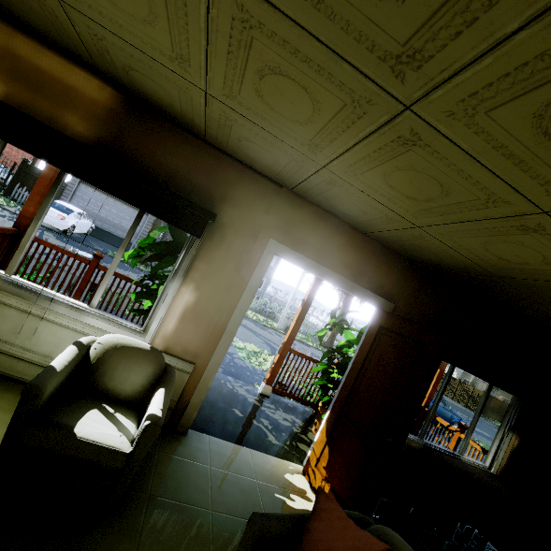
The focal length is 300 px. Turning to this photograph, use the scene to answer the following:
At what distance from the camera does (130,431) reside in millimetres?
2051

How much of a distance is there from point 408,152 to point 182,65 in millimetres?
1516

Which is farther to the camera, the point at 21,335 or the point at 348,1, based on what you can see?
the point at 21,335

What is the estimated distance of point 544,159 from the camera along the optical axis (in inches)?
50.9

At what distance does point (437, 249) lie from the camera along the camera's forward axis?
287 cm

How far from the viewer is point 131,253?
4215mm

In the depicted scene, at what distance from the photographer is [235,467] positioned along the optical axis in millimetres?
3015

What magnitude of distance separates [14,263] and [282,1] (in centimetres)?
301

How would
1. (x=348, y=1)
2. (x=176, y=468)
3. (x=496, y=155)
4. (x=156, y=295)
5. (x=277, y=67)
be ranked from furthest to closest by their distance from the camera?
(x=156, y=295)
(x=176, y=468)
(x=277, y=67)
(x=496, y=155)
(x=348, y=1)

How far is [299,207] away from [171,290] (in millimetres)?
1607

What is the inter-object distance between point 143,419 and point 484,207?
8.73 ft

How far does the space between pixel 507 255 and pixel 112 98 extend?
3665mm

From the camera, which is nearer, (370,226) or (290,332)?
(370,226)

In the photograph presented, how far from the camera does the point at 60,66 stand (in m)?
2.65

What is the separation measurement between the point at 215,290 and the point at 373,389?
1.98 m

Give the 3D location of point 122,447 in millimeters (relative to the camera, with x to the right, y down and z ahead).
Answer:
(-954, 1071, 1888)

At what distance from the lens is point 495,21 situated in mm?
898

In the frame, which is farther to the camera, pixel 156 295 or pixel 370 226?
pixel 156 295

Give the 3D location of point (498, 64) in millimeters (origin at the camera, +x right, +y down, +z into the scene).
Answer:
(763, -725, 1008)

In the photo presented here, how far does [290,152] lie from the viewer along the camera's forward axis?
2368 millimetres

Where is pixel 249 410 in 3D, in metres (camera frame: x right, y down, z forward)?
(-0.38, 1.98, 4.43)

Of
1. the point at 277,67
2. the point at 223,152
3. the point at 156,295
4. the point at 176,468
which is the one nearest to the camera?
the point at 277,67

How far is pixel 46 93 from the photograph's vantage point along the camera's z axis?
8.68ft
